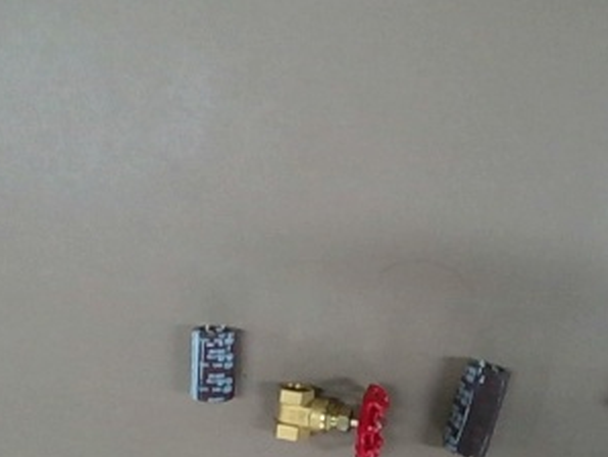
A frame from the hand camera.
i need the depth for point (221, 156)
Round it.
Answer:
53 cm
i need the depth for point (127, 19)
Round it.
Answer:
52 cm
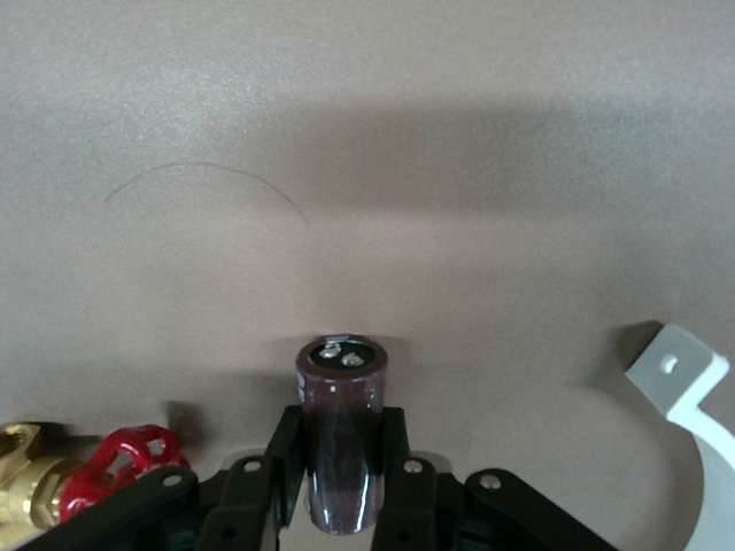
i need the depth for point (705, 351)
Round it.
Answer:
14 cm
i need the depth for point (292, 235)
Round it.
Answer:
15 cm
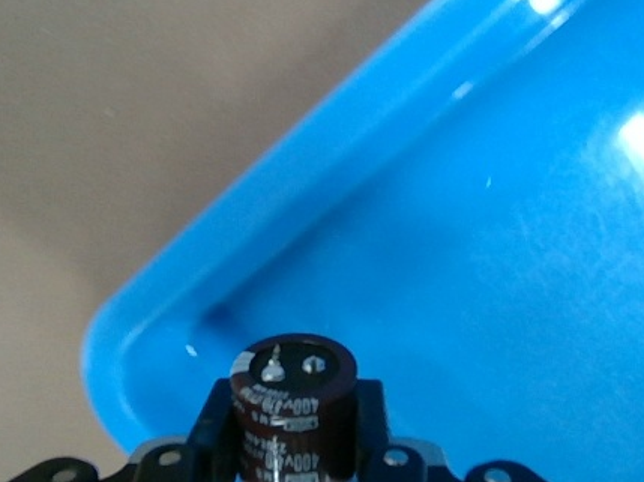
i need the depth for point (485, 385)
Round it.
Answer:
19 cm
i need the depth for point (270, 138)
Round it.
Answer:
18 cm
